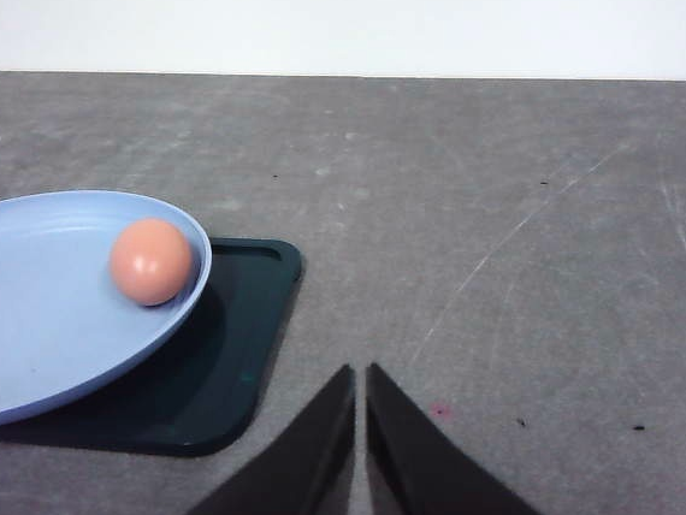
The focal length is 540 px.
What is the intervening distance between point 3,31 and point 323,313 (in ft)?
2.190

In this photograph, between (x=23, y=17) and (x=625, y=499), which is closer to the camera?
(x=625, y=499)

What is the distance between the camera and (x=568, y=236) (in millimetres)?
379

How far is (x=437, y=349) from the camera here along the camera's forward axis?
292 millimetres

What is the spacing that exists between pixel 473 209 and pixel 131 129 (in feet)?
1.182

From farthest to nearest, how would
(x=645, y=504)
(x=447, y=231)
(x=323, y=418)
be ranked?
(x=447, y=231) > (x=645, y=504) > (x=323, y=418)

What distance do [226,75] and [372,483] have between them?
689 millimetres

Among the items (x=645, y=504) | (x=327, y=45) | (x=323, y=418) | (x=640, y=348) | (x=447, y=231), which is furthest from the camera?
(x=327, y=45)

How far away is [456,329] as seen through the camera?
0.304 m

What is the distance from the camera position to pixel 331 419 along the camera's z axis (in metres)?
0.095

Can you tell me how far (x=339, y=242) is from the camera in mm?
380

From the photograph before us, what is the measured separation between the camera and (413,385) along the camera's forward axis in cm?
27.1

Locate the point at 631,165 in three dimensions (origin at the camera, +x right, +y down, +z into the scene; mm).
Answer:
(251, -80, 469)

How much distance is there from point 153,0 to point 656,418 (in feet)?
2.247

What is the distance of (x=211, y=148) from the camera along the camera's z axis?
519 mm

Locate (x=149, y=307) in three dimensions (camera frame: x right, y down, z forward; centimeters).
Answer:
(-10.9, 2.8, 31.2)

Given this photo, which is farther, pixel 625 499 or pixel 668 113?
pixel 668 113

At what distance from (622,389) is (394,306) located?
126mm

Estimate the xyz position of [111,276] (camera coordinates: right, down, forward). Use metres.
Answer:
(-0.127, 0.010, 0.304)

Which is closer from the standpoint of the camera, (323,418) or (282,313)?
(323,418)

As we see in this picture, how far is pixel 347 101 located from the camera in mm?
621

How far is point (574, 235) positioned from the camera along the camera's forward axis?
0.380 metres

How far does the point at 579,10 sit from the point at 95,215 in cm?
56.8
